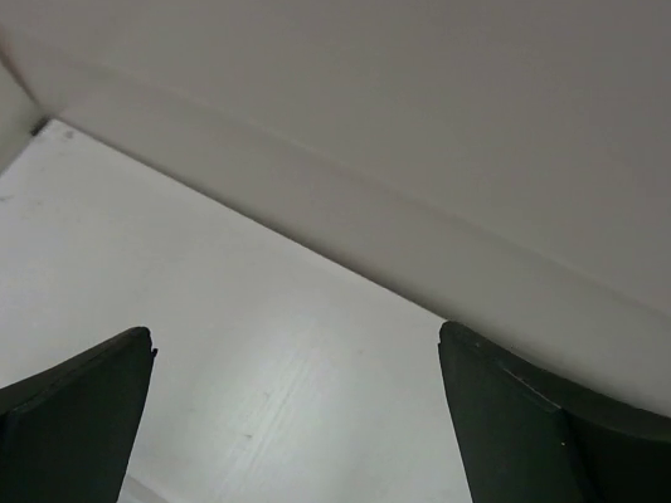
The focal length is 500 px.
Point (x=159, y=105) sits 41 cm from the camera.
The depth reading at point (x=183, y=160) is 48 cm.
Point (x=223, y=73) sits 33 cm from the camera.
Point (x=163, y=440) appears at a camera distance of 41 cm.
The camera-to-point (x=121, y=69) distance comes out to 39 cm.
